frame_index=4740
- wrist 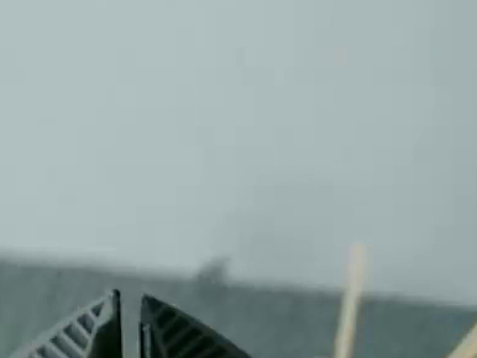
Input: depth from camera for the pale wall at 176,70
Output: 45.0 cm
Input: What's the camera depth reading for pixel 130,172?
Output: 51.3 cm
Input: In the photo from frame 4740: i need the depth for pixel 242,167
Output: 51.3 cm
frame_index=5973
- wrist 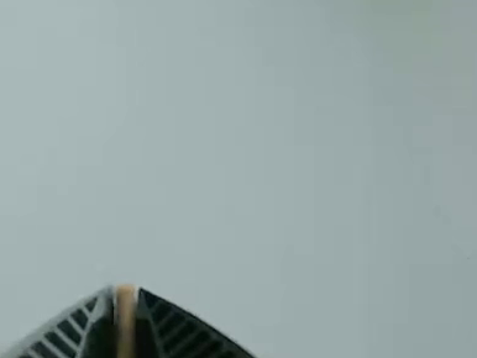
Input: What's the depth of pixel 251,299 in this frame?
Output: 64.4 cm
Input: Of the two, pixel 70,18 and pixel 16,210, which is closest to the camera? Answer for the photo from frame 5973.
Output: Pixel 16,210
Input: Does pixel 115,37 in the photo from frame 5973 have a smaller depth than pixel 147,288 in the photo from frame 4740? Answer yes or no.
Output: No
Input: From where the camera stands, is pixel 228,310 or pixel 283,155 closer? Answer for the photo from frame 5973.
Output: Pixel 228,310
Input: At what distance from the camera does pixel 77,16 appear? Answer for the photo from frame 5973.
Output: 56.4 cm
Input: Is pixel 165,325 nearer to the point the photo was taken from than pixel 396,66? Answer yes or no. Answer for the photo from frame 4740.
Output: Yes
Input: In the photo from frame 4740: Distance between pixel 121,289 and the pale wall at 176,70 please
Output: 19.1 cm
